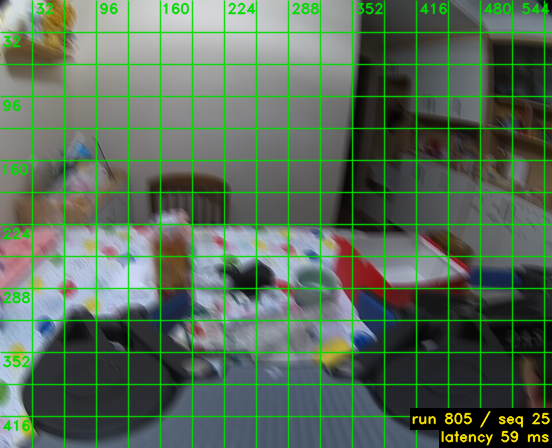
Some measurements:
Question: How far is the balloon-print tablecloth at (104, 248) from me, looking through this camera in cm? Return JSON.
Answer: {"result_cm": 61}

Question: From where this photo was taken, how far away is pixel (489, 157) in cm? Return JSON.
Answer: {"result_cm": 155}

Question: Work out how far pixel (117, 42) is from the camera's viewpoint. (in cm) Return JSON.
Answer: {"result_cm": 90}

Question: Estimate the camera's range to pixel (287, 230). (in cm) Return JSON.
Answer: {"result_cm": 84}

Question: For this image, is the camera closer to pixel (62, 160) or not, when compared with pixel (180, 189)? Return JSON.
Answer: {"result": true}

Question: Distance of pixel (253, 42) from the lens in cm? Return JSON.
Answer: {"result_cm": 111}

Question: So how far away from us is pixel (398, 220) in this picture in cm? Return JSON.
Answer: {"result_cm": 261}

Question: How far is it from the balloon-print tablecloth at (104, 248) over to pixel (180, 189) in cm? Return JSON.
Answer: {"result_cm": 79}

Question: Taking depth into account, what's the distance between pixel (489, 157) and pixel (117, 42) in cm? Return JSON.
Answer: {"result_cm": 276}

